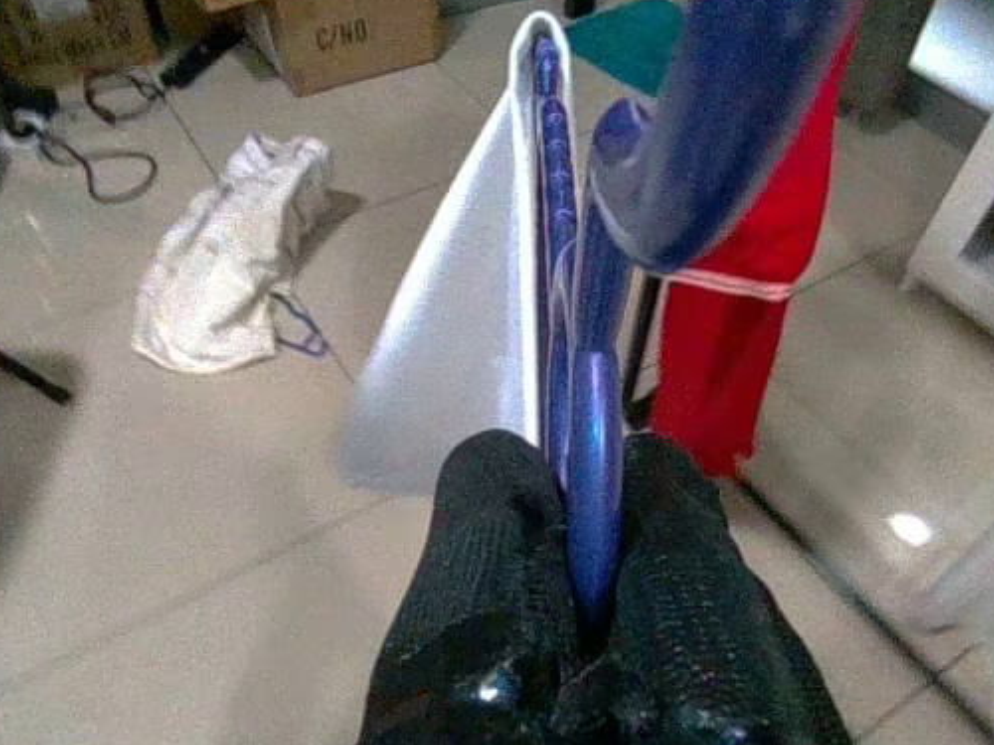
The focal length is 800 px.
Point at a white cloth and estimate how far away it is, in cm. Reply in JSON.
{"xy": [201, 320], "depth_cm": 119.6}
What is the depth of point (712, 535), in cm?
7.3
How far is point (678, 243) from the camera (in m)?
0.063
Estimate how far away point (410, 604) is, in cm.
6.9
